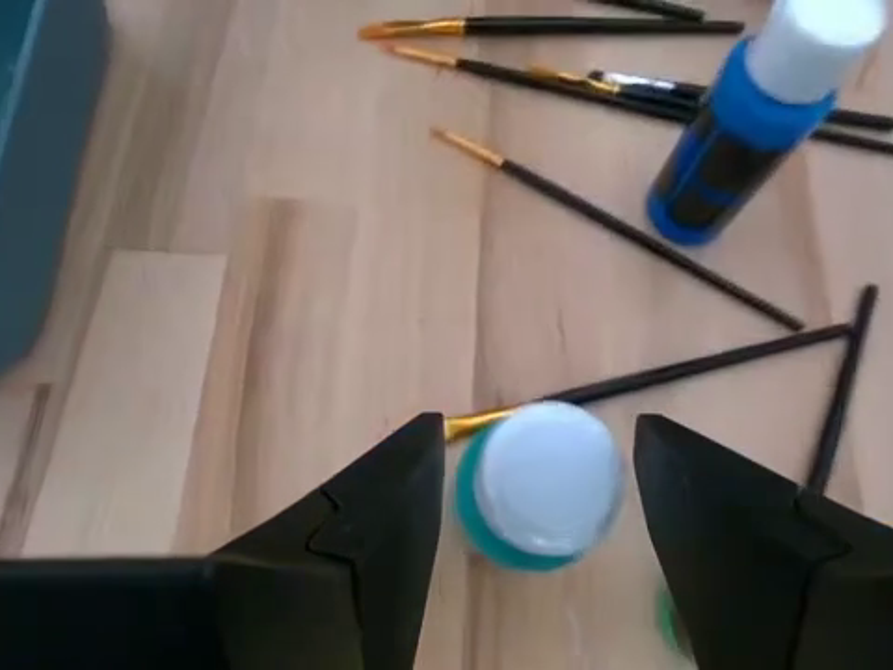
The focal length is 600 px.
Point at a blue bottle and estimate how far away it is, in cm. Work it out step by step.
Position in the image: (771, 95)
Edge pixels: (721, 70), (799, 142)
Apparent size = sqrt((799 - 721)^2 + (142 - 70)^2) = 106 px
Physical size ≈ 3.0 cm
Distance from the camera = focal length * physical size / apparent size = 600 * 3.0 / 106 = 17.0 cm
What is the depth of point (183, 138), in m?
0.230
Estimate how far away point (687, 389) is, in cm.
21.4
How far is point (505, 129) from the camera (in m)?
0.245
